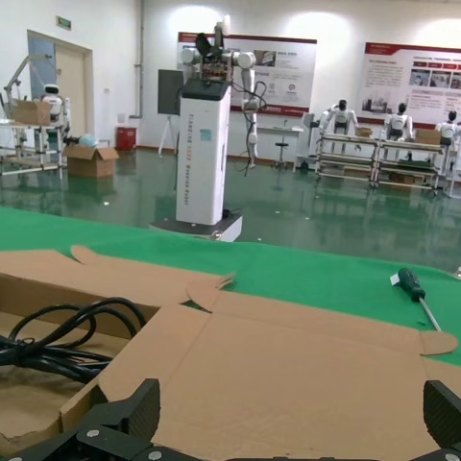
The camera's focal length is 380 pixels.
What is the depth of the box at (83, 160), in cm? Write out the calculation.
Actual size ≈ 62.3 cm
Opposite edges: (67, 159), (114, 163)
Size in pixels = √((114 − 67)² + (163 − 159)²) = 47 px
Depth = focal length × actual size ÷ size in pixels = 380 × 62.3 ÷ 47 = 503.7 cm
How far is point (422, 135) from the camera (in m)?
5.87
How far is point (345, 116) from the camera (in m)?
6.02
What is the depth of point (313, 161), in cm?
638.6
